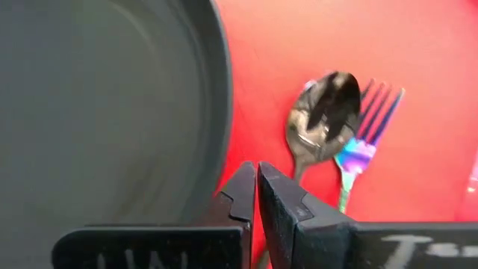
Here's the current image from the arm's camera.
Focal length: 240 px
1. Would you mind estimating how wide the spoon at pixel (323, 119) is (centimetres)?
3.8 cm
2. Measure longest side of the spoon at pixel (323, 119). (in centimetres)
6.1 cm
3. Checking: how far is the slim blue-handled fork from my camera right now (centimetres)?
14.7 cm
